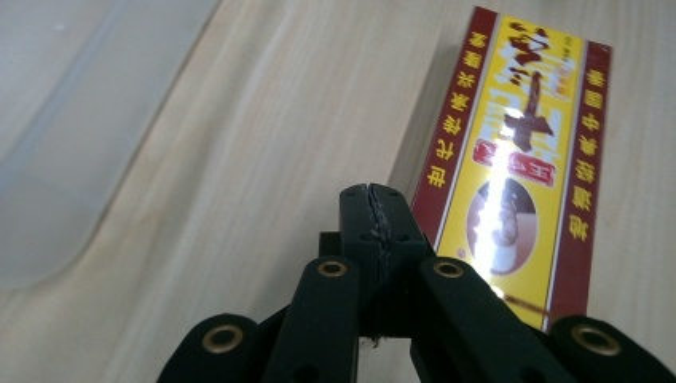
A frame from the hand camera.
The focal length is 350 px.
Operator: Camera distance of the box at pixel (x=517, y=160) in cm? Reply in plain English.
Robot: It's 11.8 cm away.
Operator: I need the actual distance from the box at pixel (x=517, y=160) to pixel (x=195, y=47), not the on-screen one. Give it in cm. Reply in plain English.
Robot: About 14.8 cm, straight-line.
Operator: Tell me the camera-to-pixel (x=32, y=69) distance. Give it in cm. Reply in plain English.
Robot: About 15.3 cm from the camera.
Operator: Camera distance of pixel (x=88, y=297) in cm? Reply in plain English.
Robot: The camera is 12.1 cm from pixel (x=88, y=297).
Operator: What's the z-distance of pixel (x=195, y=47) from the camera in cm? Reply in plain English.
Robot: I'd estimate 16.3 cm.
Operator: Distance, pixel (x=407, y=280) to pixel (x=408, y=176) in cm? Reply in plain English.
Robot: Around 7.1 cm.
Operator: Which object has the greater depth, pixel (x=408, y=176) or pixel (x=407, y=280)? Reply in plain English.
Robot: That's pixel (x=408, y=176).
